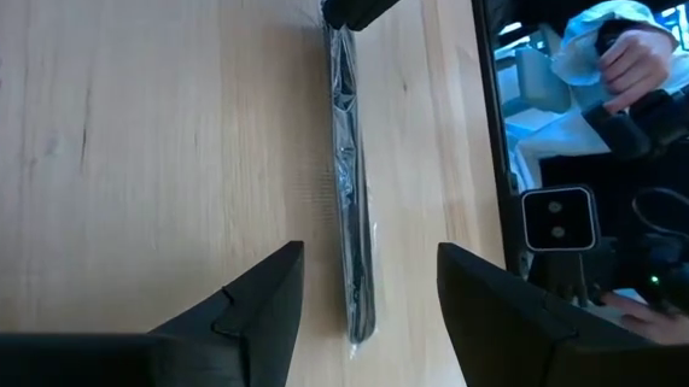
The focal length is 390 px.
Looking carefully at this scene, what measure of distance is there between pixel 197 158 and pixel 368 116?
8.5 cm

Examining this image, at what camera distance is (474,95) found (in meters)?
0.270

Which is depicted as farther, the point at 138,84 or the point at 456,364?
the point at 456,364

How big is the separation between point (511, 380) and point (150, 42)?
0.109 meters

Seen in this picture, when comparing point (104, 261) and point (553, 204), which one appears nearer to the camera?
point (104, 261)

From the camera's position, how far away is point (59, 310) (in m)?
0.075

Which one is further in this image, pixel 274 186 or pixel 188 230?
pixel 274 186

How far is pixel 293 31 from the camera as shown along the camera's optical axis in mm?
137

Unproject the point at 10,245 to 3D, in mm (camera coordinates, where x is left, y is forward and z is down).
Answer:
(63, 71, 10)

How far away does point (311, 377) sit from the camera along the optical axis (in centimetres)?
12.4

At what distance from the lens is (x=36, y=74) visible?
77 millimetres

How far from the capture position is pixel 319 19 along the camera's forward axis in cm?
14.9

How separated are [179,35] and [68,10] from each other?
2.6 cm

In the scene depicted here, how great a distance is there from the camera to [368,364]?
147 mm

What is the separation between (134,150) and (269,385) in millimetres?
61

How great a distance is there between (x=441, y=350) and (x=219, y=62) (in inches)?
6.38

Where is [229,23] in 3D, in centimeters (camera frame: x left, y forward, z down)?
(3.5, 11.6, -5.1)

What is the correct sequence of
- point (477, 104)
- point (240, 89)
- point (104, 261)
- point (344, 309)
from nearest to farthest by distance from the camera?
point (104, 261)
point (240, 89)
point (344, 309)
point (477, 104)

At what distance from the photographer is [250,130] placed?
117 millimetres

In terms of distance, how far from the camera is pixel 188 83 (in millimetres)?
103

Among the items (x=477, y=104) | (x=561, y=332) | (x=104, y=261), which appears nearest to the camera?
(x=561, y=332)

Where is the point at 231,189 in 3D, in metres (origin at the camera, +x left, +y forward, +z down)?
(0.032, 0.110, -0.001)

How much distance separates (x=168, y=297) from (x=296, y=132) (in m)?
0.066
